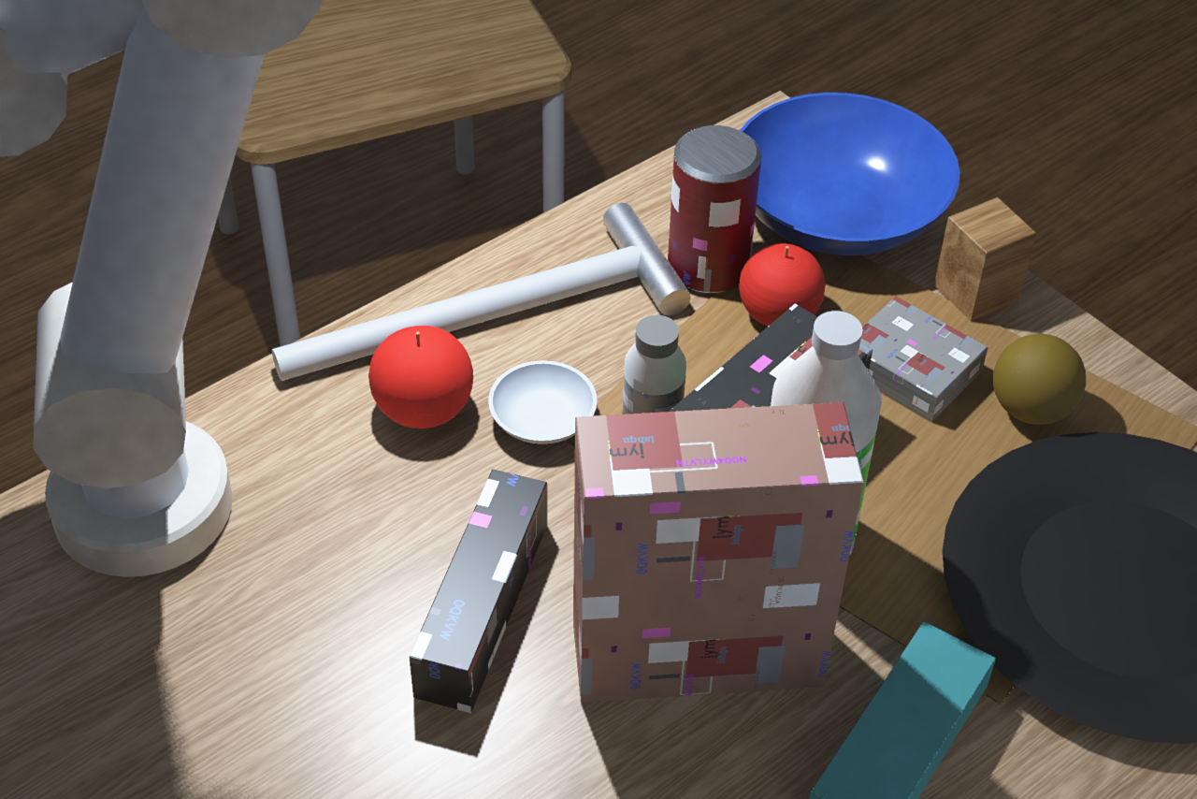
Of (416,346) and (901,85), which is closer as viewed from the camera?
(416,346)

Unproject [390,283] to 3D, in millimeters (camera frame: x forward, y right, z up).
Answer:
(2661, -307, 172)

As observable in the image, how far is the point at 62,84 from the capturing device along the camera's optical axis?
1.036 metres

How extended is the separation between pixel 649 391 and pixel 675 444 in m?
0.224

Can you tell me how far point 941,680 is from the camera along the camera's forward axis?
114.3 centimetres

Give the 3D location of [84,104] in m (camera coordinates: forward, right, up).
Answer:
(2.932, -0.837, 0.480)

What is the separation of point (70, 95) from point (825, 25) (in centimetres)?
127.5

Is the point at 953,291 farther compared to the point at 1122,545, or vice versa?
the point at 953,291

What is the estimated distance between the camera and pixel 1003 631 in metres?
1.196

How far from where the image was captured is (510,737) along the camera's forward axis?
1150mm

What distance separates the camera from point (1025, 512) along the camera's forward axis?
4.167ft

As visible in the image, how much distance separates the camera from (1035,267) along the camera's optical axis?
270.7 cm

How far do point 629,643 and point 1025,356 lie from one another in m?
0.383

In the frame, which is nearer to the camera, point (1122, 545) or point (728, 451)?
point (728, 451)

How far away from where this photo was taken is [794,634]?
44.59 inches

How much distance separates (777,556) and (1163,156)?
2.043 m

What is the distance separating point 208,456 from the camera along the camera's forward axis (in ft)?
4.134
